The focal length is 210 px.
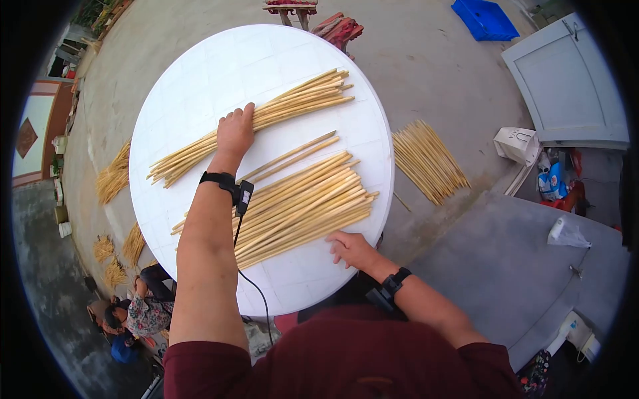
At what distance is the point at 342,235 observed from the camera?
1.463ft

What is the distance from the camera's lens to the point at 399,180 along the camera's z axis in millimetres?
1233

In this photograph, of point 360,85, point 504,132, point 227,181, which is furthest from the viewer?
point 504,132

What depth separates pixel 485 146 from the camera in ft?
3.661

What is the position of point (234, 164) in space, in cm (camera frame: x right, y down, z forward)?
(-17.7, -6.8, 37.1)

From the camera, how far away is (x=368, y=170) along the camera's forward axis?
46.1 cm

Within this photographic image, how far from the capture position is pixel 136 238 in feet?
4.336

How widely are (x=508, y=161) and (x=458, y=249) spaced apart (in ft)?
3.085

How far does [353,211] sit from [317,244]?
127 mm

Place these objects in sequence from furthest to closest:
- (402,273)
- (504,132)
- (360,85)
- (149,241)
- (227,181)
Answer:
(504,132) → (149,241) → (360,85) → (402,273) → (227,181)

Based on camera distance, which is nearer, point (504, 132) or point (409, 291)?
point (409, 291)

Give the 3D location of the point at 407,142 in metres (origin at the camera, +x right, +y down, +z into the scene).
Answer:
(0.500, -0.345, 1.137)

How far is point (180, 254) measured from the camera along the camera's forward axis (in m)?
0.230

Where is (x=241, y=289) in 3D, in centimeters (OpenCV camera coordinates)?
(-25.4, 27.8, 54.8)

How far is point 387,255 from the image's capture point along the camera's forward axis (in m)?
1.339

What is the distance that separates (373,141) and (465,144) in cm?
115.0

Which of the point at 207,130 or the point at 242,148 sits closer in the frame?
the point at 242,148

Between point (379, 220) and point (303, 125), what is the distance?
29.0 cm

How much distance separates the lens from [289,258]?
0.510 m

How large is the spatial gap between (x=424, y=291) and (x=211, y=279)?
367 mm

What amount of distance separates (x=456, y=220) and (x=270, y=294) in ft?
4.211

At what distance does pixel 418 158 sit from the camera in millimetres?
1148

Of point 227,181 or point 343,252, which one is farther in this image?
point 343,252
